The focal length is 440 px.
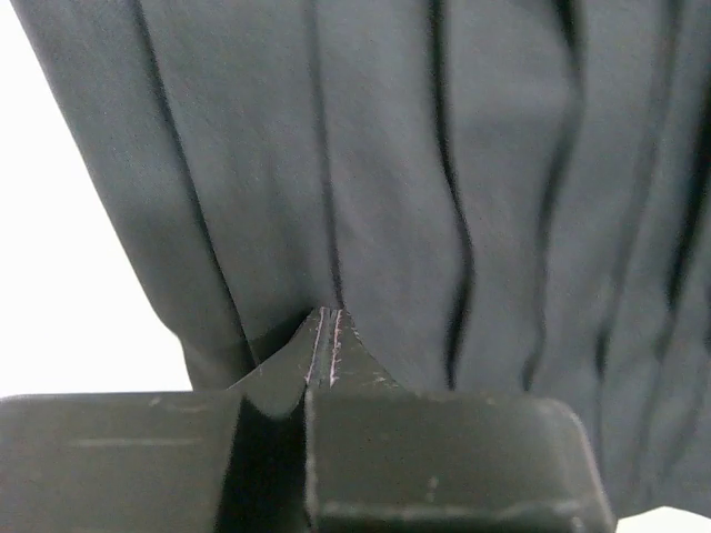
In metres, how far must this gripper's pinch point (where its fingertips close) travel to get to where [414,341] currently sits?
0.043

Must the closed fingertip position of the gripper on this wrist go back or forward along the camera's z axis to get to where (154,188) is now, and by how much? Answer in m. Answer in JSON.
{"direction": "back", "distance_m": 0.025}

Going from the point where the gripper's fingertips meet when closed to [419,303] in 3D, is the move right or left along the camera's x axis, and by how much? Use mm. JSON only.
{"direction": "right", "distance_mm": 33}

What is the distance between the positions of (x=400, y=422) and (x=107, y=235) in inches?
4.97

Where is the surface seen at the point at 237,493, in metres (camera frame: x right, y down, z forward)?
(-0.011, 0.022, 0.043)

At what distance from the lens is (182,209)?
130mm

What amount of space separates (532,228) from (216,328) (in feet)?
0.415

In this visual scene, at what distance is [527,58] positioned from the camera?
147 millimetres

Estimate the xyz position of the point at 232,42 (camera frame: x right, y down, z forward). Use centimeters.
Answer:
(-3.1, -6.3, 11.9)

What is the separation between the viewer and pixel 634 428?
0.810ft

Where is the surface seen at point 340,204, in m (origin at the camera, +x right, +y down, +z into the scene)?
(-0.002, -0.022, 0.144)

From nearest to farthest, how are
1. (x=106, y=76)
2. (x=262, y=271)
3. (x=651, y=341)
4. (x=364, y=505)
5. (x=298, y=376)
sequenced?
(x=364, y=505), (x=298, y=376), (x=106, y=76), (x=262, y=271), (x=651, y=341)

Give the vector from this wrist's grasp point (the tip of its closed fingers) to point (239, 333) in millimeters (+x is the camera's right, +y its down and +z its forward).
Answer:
(-32, 5, 0)

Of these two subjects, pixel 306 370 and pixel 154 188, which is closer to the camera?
pixel 306 370

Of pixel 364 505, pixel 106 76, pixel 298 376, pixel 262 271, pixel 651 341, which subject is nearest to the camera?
pixel 364 505

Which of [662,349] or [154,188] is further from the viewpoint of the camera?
[662,349]

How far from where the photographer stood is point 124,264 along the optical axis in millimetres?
135

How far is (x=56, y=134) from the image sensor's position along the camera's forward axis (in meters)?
0.119

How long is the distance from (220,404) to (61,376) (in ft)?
0.417

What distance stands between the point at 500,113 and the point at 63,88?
0.431 feet

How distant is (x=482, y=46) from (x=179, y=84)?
0.315 ft

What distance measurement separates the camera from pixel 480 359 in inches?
7.47

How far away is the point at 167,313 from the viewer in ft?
0.455

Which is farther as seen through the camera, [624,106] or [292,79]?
[624,106]

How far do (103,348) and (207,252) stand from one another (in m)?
0.046

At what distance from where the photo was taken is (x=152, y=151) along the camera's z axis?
122 mm

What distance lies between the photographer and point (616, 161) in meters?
0.173
